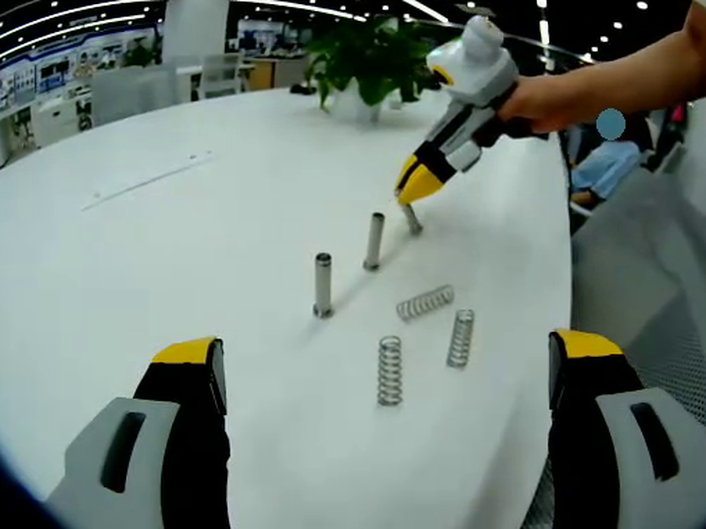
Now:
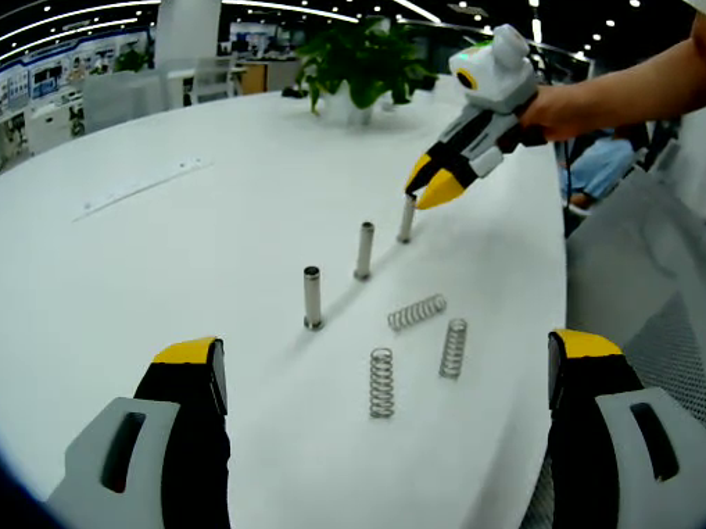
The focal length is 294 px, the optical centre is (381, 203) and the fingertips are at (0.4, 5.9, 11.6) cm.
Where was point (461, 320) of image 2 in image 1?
[468, 310]
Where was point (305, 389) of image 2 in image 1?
[314, 376]
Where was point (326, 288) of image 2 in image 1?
[336, 276]
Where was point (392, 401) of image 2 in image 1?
[400, 389]
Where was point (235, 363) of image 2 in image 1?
[240, 355]
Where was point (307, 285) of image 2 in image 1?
[318, 271]
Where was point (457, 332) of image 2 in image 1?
[464, 322]
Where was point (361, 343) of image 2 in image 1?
[370, 332]
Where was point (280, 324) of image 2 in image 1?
[288, 312]
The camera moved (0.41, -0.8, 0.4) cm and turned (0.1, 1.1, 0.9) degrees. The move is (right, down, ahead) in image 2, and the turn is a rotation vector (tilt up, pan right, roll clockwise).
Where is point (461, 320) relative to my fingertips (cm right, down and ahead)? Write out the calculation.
Match in image 1: (468, 310)
Lens distortion: too large to triangulate
Depth ≈ 23.2 cm
Right of the camera ≈ 6.8 cm
Down from the camera ≈ 10.0 cm
Offset = (right, down, depth) - fingertips = (6.8, 10.0, 23.2) - (0.4, 5.9, 11.6) = (6.4, 4.1, 11.6) cm
If I closed now, would that point be between the fingertips? no
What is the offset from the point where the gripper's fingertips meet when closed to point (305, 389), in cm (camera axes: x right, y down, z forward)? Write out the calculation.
Match in image 1: (314, 376)
Lens distortion: too large to triangulate
Depth ≈ 17.0 cm
Right of the camera ≈ -5.3 cm
Down from the camera ≈ 12.9 cm
Offset = (right, down, depth) - fingertips = (-5.3, 12.9, 17.0) - (0.4, 5.9, 11.6) = (-5.7, 7.0, 5.4) cm
If I closed now, would that point be between the fingertips? no
